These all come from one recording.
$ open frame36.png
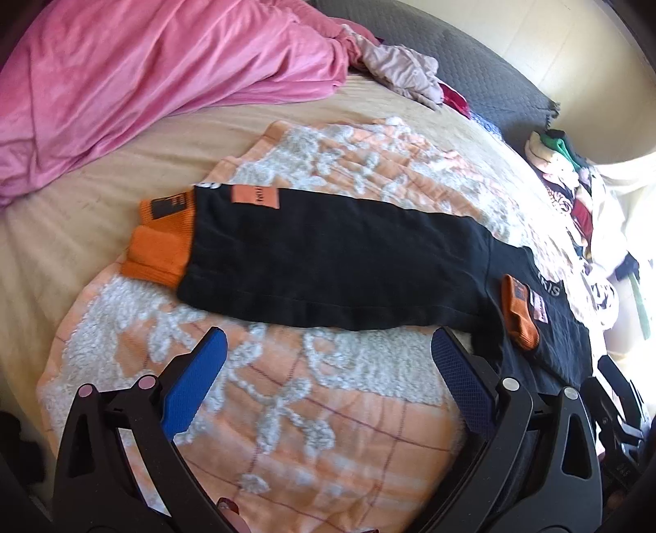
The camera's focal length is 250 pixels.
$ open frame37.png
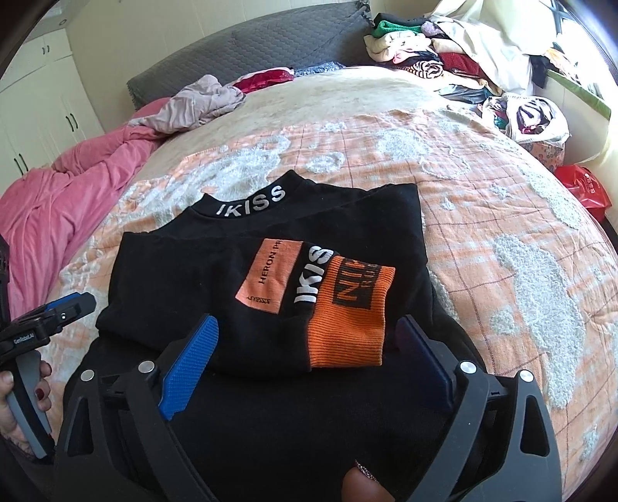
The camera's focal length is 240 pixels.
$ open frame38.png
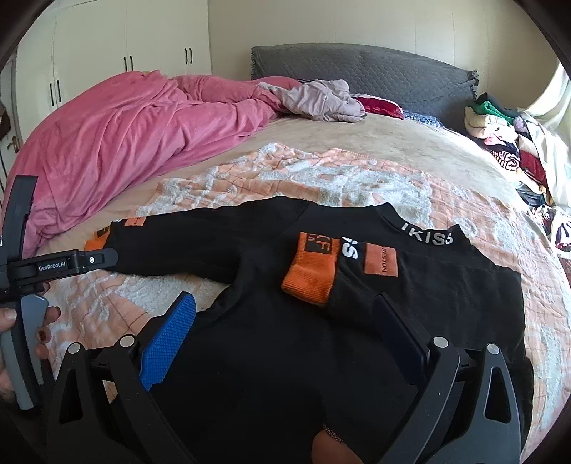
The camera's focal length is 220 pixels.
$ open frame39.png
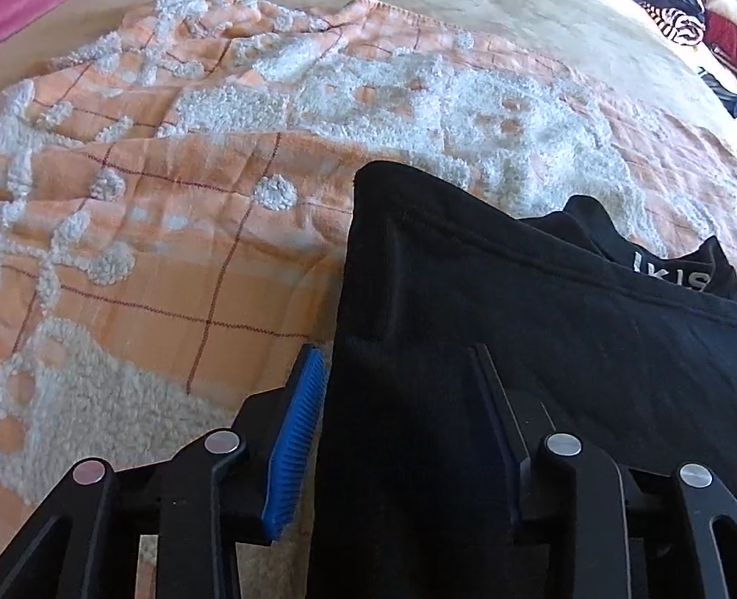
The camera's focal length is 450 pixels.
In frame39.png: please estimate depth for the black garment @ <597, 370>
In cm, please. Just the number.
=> 17.5
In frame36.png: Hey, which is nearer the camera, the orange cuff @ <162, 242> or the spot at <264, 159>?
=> orange cuff @ <162, 242>
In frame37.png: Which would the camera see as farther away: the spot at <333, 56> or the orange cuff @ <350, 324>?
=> spot at <333, 56>
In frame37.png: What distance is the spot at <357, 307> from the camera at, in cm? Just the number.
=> 16.5
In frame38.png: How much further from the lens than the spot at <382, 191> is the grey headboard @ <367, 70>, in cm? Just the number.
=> 100.2
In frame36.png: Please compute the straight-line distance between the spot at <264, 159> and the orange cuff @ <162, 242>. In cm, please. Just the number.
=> 15.1
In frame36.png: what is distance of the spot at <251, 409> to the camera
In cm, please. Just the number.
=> 11.9
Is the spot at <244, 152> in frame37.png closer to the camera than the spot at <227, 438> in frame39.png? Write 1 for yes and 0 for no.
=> 0
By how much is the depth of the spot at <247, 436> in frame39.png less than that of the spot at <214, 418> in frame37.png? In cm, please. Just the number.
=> 4.5
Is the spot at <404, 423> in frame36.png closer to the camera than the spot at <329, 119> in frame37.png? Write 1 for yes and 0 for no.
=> 1
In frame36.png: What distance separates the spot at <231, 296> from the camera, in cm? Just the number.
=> 15.6
